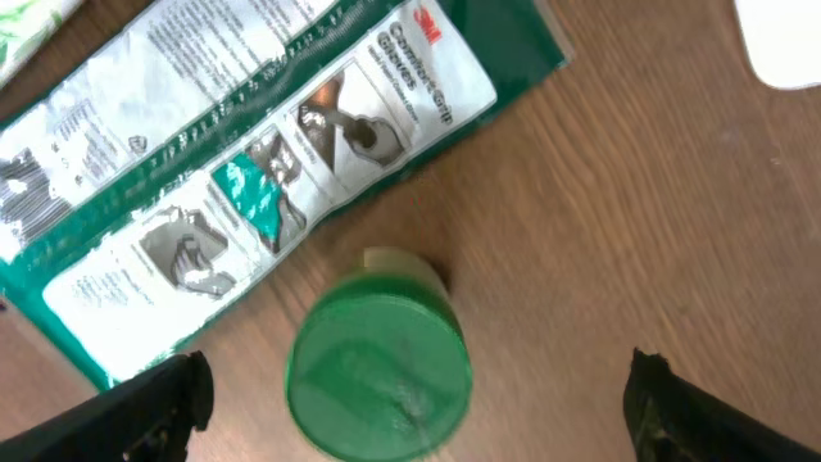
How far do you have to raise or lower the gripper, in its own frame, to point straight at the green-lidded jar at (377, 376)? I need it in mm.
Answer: You'd move 32 millimetres down.
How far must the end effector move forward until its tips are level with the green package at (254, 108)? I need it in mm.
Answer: Around 127 millimetres forward.
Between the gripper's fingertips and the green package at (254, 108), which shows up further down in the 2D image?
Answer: In the 2D image, the gripper's fingertips appear further down.
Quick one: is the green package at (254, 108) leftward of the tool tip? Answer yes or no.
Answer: Yes.
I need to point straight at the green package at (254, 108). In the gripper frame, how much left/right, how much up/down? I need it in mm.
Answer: Go 72 millimetres left and 42 millimetres up.
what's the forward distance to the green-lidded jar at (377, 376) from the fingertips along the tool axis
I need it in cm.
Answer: It's 3.5 centimetres.
